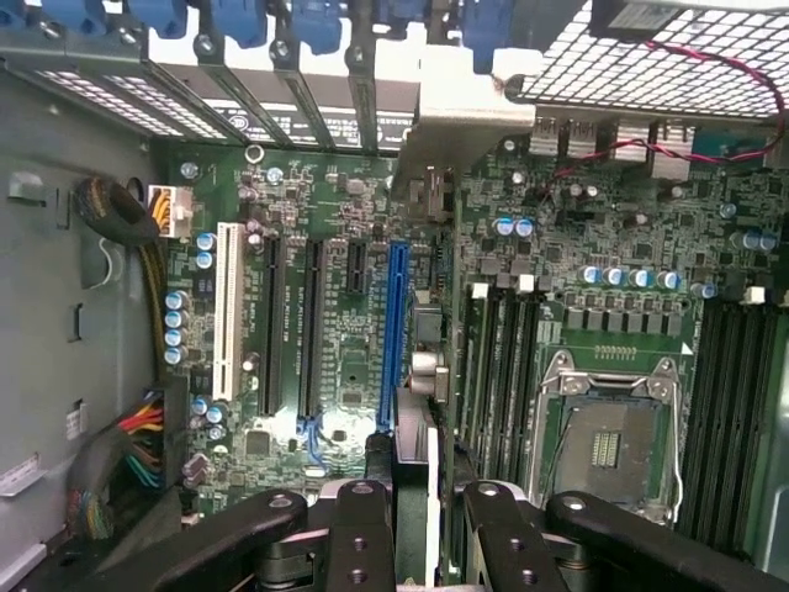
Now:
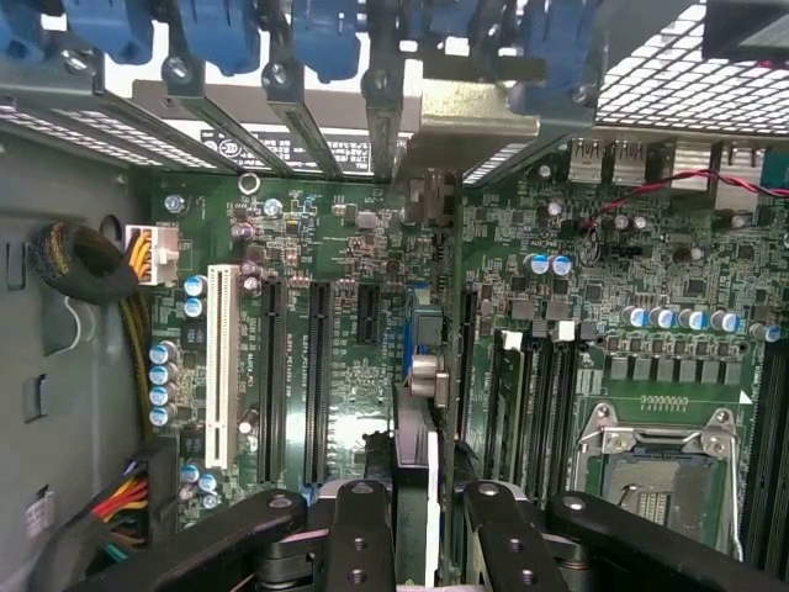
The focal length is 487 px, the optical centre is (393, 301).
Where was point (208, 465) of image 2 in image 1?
[215, 397]
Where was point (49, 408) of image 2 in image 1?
[85, 334]
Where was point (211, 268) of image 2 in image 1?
[220, 225]
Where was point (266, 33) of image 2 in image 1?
[272, 17]
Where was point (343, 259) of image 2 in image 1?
[335, 221]
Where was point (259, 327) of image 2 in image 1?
[261, 280]
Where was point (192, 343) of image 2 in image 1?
[203, 292]
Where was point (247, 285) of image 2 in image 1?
[251, 240]
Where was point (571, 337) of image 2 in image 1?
[530, 288]
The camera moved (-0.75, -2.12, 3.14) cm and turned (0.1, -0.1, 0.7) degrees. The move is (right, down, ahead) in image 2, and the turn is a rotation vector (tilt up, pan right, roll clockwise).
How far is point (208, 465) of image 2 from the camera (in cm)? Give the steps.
In image 1: (215, 397)
Lens distortion: small
Corrected for the turn = (215, 397) rotated by (-0.1, 0.1, -0.7) degrees = (217, 400)
Shift in y = 400 - 465 = -65 px
Pixels from centre = 400 - 301 = 99 px
Depth = (focal length * move down - pixels from centre * move ahead) / shift = (487 * (-2.12) - 99 * 3.14) / (-65) = (-1032.44 - 310.86) / (-65) = -1343.3 / (-65) = 20.7 cm
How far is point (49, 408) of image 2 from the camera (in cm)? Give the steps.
In image 1: (85, 334)
Lens distortion: small
Corrected for the turn = (85, 334) rotated by (-0.1, 0.1, -0.7) degrees = (87, 339)
Shift in y = 339 - 408 = -69 px
Pixels from centre = 339 - 301 = 38 px
Depth = (focal length * move down - pixels from centre * move ahead) / shift = (487 * (-2.12) - 38 * 3.14) / (-69) = (-1032.44 - 119.32) / (-69) = -1151.76 / (-69) = 16.7 cm
